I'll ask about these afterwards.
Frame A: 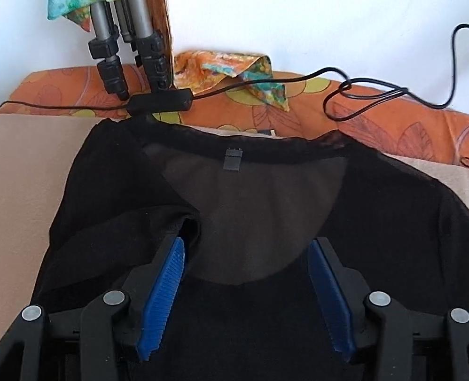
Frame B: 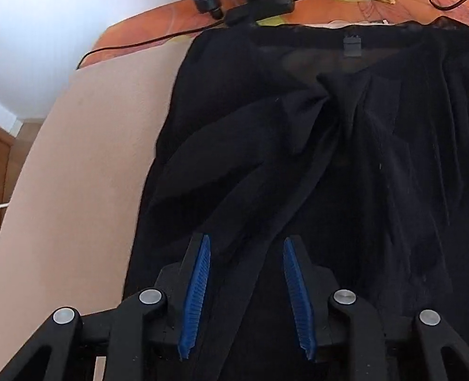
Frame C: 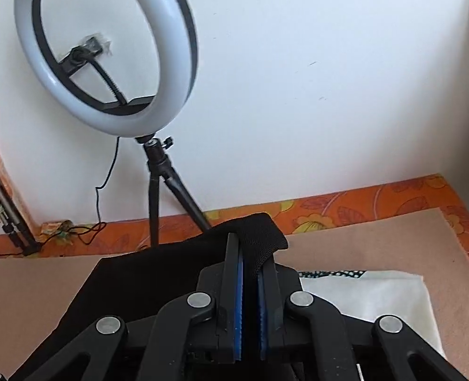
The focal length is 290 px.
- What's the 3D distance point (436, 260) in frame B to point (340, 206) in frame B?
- About 56 millimeters.
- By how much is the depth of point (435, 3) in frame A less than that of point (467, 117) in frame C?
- 216 millimeters.
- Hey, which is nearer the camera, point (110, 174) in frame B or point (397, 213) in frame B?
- Point (397, 213) in frame B.
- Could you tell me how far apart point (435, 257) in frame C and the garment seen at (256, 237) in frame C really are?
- About 367 millimeters.
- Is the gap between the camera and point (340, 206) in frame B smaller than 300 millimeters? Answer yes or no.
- Yes.
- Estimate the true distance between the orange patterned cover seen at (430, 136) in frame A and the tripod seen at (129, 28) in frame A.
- About 299 millimeters.
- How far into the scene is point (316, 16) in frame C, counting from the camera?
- About 313 millimeters.
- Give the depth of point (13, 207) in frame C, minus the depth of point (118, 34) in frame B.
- 130 millimeters.
